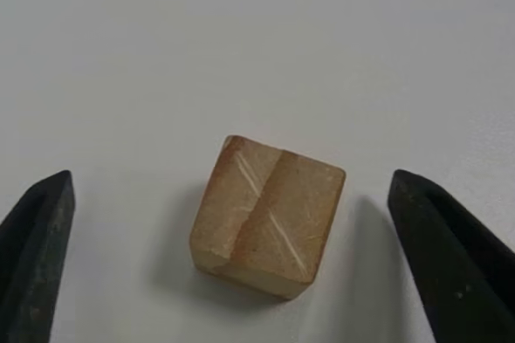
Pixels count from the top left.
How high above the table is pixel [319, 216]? It's 2.6 cm up.
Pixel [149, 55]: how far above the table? Its height is 0.0 cm.
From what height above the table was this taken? The camera is at 13.5 cm.
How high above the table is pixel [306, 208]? It's 2.6 cm up.
